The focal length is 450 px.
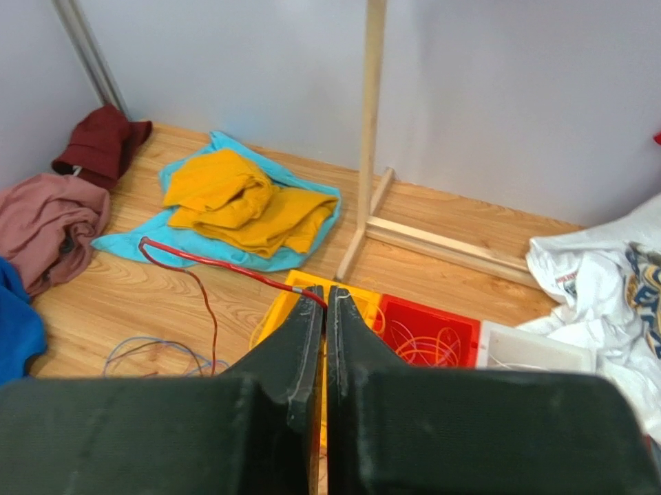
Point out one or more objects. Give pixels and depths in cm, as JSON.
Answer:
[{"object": "white bin", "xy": [535, 350], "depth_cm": 51.1}]

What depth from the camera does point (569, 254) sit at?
60.0 cm

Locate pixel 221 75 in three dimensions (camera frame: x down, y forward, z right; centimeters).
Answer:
(-28.8, 73.5, -18.2)

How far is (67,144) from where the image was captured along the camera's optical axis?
80.7 centimetres

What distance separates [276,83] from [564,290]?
52.2 centimetres

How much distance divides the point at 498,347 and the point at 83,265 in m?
0.598

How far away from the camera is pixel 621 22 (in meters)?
0.480

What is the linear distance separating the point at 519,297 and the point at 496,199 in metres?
0.178

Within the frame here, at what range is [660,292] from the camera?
48.1 cm

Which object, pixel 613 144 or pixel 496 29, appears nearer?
pixel 496 29

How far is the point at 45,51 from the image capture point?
0.720 meters

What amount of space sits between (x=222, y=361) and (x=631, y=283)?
0.515 metres

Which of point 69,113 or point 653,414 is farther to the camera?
point 69,113

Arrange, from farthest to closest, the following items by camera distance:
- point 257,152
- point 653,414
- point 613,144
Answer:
1. point 257,152
2. point 613,144
3. point 653,414

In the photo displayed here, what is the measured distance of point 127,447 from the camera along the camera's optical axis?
0.101 ft

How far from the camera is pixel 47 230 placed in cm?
64.7

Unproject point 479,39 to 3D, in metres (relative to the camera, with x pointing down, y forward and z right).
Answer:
(-0.257, 0.546, 0.184)

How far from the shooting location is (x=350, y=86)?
0.664 m
